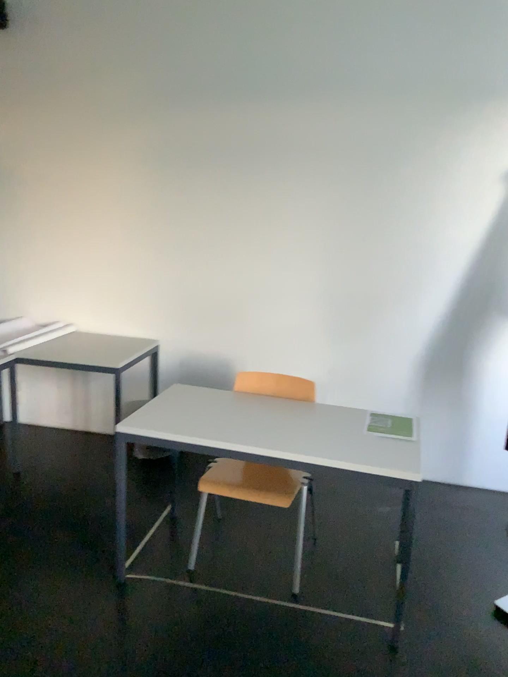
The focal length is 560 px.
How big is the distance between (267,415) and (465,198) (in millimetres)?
1701

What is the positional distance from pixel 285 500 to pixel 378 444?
1.51 feet

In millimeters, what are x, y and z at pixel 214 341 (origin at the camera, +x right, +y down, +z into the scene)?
(-250, 65, 3637)

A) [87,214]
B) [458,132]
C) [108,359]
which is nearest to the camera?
[458,132]

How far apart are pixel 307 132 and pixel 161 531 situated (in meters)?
2.32

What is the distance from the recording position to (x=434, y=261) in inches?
128

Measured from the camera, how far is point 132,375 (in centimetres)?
372

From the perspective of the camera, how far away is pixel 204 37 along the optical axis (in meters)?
3.27

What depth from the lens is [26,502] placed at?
3020mm

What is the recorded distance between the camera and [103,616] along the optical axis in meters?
2.23

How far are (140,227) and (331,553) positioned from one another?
223 cm

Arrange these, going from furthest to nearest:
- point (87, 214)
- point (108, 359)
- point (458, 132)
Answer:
point (87, 214), point (108, 359), point (458, 132)

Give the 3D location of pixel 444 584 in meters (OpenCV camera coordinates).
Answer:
(0.86, 1.14, 2.53)

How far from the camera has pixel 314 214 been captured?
3338 mm

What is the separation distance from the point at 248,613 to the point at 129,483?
1085mm

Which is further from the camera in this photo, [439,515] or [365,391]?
[365,391]

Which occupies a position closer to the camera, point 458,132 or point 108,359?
point 458,132

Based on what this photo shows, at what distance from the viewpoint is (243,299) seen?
11.6 ft

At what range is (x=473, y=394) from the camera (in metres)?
3.32

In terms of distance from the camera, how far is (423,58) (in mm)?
3037

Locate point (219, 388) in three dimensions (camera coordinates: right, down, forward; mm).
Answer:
(-216, 375, 3650)

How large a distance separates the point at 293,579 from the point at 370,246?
187 cm

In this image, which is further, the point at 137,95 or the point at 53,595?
the point at 137,95
